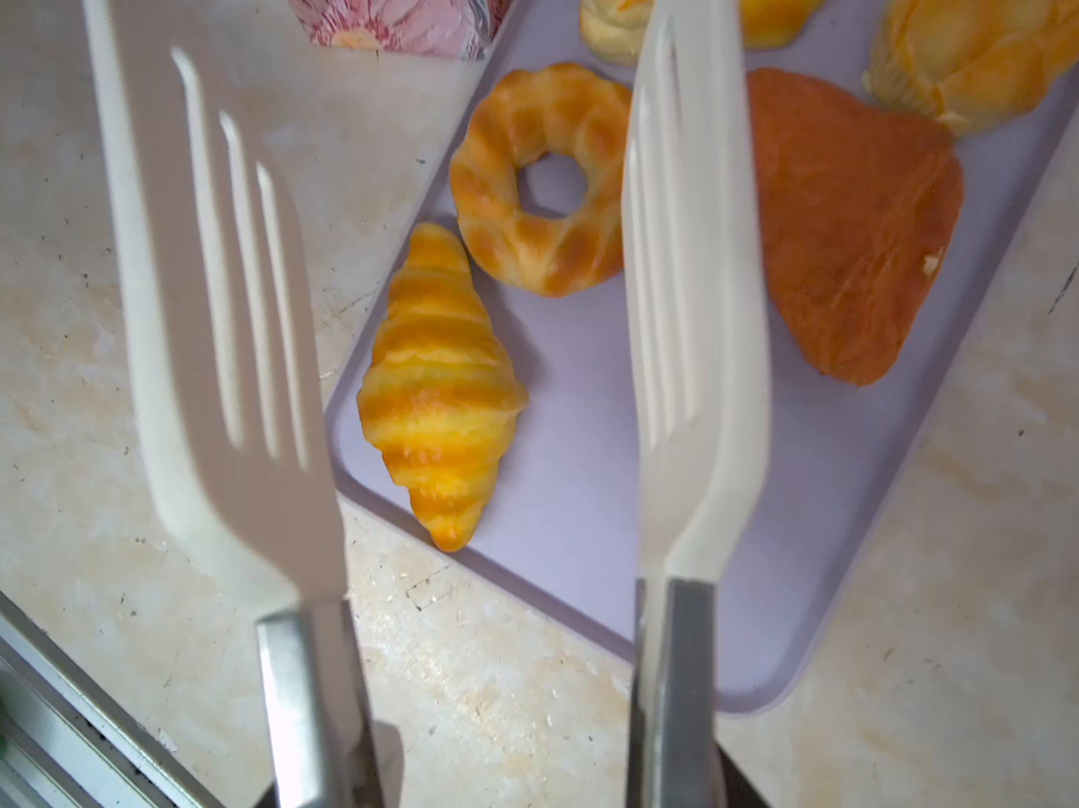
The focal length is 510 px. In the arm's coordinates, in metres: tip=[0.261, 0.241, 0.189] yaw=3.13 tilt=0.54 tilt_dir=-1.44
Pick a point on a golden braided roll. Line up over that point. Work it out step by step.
Golden braided roll: pixel (559, 108)
Spot straight below the gripper: (523, 571)
Offset right in the image ~ 0.020 m
Offset up in the image ~ 0.213 m
Image right, in the arm's axes = (cos(yaw), sin(yaw)) = (cos(3.13), sin(3.13)) = (-1.000, 0.012)
Image up, in the arm's axes = (-sin(yaw), cos(yaw)) = (-0.012, -1.000)
Move = offset right * image right + offset up * image up = 0.020 * (-1.000, 0.012) + 0.213 * (-0.012, -1.000) = (-0.023, -0.213) m
Target = tip + move = (0.261, 0.241) + (-0.023, -0.213) = (0.238, 0.028) m
Length of the move = sqrt((-0.023)**2 + (-0.213)**2) = 0.214 m
Lined up already (within 0.02 m)? 0.214 >= 0.02, so no
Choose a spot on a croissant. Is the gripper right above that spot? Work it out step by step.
Croissant: pixel (443, 399)
Spot straight below the gripper: (523, 571)
Offset right in the image ~ -0.033 m
Offset up in the image ~ 0.079 m
Image right, in the arm's axes = (cos(yaw), sin(yaw)) = (cos(3.13), sin(3.13)) = (-1.000, 0.012)
Image up, in the arm's axes = (-sin(yaw), cos(yaw)) = (-0.012, -1.000)
Move = offset right * image right + offset up * image up = -0.033 * (-1.000, 0.012) + 0.079 * (-0.012, -1.000) = (0.032, -0.079) m
Target = tip + move = (0.261, 0.241) + (0.032, -0.079) = (0.293, 0.162) m
Length of the move = sqrt(0.032**2 + (-0.079)**2) = 0.085 m
Lined up (within 0.02 m)? 0.085 >= 0.02, so no
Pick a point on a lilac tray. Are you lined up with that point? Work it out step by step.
Lilac tray: pixel (554, 543)
Spot straight below the gripper: (523, 571)
Offset right in the image ~ 0.017 m
Offset up in the image ~ 0.014 m
Image right, in the arm's axes = (cos(yaw), sin(yaw)) = (cos(3.13), sin(3.13)) = (-1.000, 0.012)
Image up, in the arm's axes = (-sin(yaw), cos(yaw)) = (-0.012, -1.000)
Move = offset right * image right + offset up * image up = 0.017 * (-1.000, 0.012) + 0.014 * (-0.012, -1.000) = (-0.017, -0.014) m
Target = tip + move = (0.261, 0.241) + (-0.017, -0.014) = (0.244, 0.227) m
Length of the move = sqrt((-0.017)**2 + (-0.014)**2) = 0.022 m
Lined up (within 0.02 m)? 0.022 >= 0.02, so no
